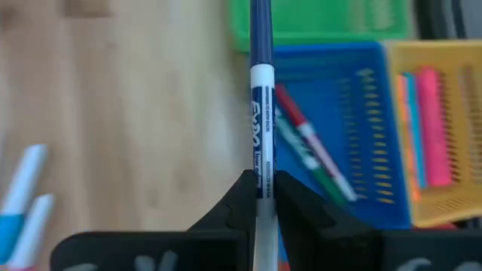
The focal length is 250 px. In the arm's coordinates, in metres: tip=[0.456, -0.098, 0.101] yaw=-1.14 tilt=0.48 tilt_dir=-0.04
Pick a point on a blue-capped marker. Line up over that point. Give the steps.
Blue-capped marker: pixel (260, 120)
Where the gripper would land: (224, 166)
Gap right in the picture: about -0.004 m
Gap up in the picture: about 0.026 m
Picture right, in the arm's axes = (cos(yaw), sin(yaw)) = (cos(-1.14), sin(-1.14)) = (0.418, -0.909)
Picture up, in the arm's axes = (-sin(yaw), cos(yaw)) = (0.909, 0.418)
Move = gap right * picture right + gap up * picture up = -0.004 * (0.418, -0.909) + 0.026 * (0.909, 0.418) = (0.022, 0.015) m
Target = tip + move = (0.456, -0.098) + (0.022, 0.015) = (0.478, -0.083) m
Distance to move = sqrt(0.022^2 + 0.015^2) = 0.027 m
Lined up already (within 0.02 m)? 0.027 >= 0.02, so no
